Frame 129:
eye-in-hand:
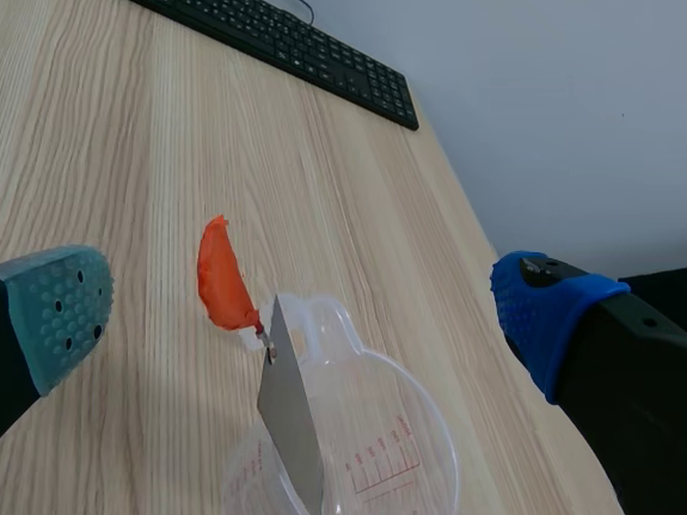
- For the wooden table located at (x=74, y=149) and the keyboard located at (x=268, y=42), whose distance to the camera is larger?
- The keyboard
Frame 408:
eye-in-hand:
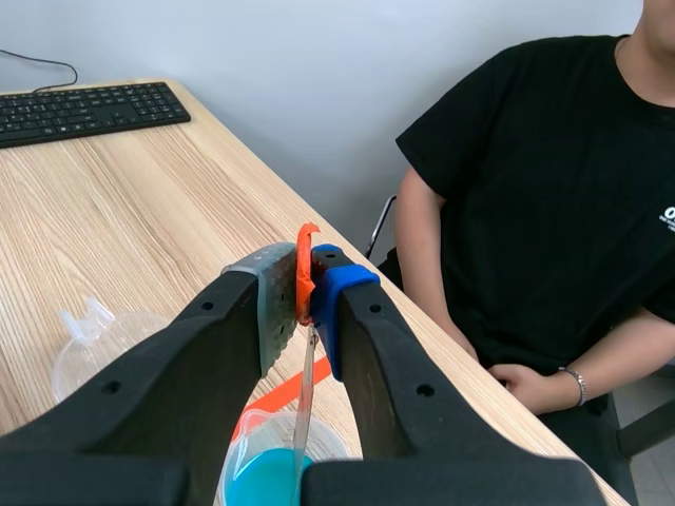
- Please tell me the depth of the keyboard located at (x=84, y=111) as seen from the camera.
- 63.3 cm
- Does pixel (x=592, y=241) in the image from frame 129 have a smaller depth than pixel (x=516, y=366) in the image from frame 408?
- Nope
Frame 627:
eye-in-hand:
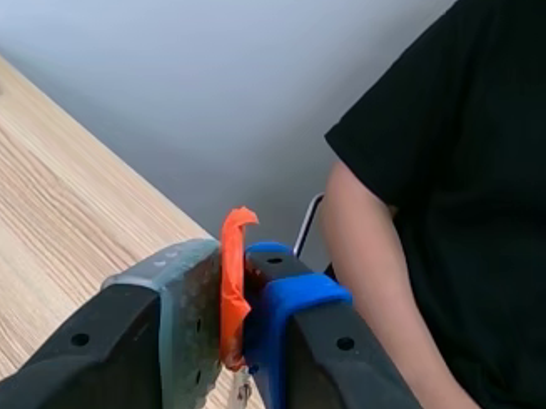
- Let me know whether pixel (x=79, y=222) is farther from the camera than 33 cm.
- Yep
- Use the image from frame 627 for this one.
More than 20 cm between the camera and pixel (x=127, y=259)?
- Yep
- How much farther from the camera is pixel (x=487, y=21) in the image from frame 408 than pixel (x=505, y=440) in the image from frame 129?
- 33.4 cm
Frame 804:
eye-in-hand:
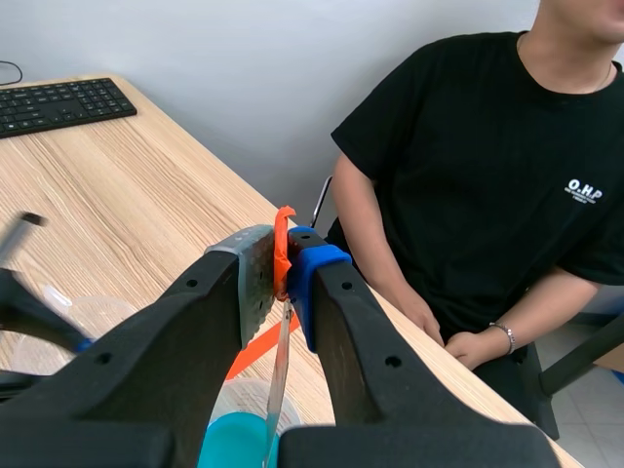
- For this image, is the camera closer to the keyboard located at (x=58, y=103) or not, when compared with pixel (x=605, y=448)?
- Yep
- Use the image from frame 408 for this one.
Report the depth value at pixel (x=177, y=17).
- 71.9 cm
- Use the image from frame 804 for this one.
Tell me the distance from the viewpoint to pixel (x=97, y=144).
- 60.6 cm
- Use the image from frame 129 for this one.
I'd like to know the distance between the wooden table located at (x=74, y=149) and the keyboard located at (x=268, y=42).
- 29.3 cm
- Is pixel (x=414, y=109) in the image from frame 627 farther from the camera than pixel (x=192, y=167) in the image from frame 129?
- Yep
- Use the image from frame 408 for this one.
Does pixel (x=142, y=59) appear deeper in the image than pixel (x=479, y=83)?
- Yep
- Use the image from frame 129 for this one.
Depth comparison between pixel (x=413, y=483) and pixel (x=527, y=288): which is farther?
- Pixel (x=413, y=483)
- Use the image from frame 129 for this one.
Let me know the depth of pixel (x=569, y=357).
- 9.1 cm
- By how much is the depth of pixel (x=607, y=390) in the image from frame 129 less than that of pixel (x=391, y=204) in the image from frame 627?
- 65.5 cm
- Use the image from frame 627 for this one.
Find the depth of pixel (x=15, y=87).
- 74.9 cm
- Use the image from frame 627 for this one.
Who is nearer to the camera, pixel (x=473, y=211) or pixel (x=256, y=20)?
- Pixel (x=473, y=211)
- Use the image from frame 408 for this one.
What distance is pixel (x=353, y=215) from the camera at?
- 101.3 cm
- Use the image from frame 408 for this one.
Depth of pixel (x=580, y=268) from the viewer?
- 59.6 cm
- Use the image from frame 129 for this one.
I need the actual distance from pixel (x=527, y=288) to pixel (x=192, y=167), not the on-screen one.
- 31.2 cm
